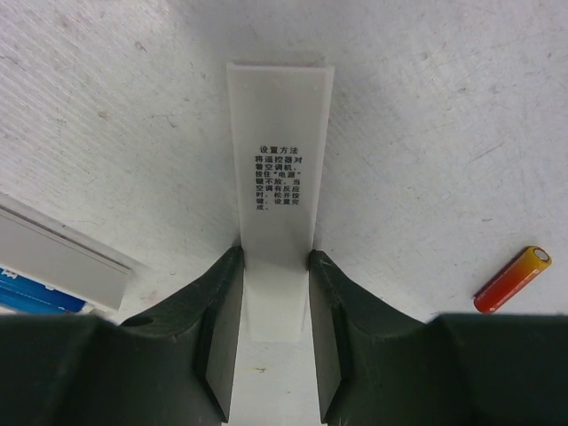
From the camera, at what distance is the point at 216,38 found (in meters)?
0.09

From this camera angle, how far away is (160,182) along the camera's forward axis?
0.394 ft

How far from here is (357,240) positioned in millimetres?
146

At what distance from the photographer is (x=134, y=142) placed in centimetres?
10.9

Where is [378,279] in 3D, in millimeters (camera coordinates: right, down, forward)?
(46, 32, 166)

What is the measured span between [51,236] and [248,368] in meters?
0.15

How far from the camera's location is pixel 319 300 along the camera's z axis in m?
0.12

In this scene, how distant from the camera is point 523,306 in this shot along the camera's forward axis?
191 mm

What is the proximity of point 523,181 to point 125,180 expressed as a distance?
143mm

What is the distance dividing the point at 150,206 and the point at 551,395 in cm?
12.2

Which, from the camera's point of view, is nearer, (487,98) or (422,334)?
(422,334)

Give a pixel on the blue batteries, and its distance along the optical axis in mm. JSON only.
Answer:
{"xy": [35, 301], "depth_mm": 127}

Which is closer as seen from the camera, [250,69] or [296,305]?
[250,69]

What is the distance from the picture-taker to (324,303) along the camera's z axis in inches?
4.15

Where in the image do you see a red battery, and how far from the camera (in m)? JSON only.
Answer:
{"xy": [512, 280], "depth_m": 0.160}

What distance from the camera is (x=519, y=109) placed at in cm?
10.7

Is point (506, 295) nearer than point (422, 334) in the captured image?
No

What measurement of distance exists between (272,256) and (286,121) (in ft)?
0.21

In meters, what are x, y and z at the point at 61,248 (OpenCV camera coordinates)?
(-0.088, 0.015, 0.137)
